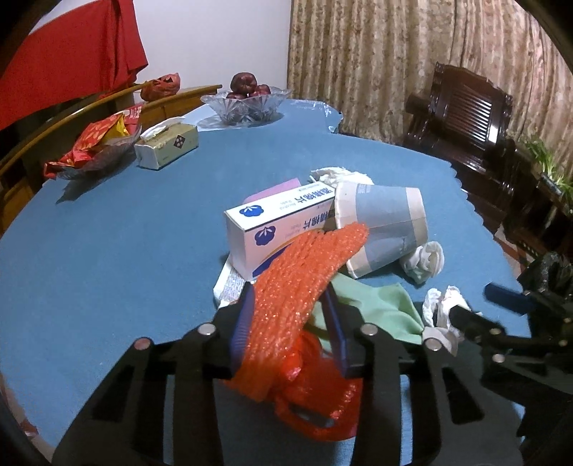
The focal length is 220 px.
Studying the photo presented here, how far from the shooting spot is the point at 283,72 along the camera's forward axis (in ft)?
6.56

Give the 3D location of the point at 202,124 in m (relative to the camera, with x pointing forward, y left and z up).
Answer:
(0.587, 0.266, 0.344)

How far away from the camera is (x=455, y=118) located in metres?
1.15

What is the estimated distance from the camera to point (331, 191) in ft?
0.65

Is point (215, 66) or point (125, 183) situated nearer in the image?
point (125, 183)

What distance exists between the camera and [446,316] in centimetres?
13.3

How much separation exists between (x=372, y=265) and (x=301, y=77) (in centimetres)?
254.4

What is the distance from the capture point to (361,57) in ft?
4.92

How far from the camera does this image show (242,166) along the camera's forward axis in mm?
350

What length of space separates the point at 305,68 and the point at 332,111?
5.279 ft

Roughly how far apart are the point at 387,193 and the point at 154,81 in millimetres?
1410

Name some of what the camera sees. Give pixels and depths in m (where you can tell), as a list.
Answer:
- glass fruit bowl [245,104]
- green glove [379,307]: 0.146 m
- snack dish [96,150]
- red plastic bag [322,397]: 0.088 m
- tipped paper cup [387,228]: 0.164 m
- tissue box [167,146]: 0.351 m

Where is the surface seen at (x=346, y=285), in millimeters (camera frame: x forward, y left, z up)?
(163, -44, -39)

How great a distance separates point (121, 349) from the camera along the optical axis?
130 millimetres

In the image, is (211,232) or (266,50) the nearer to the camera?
(211,232)

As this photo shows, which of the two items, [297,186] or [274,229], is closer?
[274,229]

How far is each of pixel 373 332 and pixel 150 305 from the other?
0.19 meters

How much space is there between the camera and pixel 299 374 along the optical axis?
9.9cm
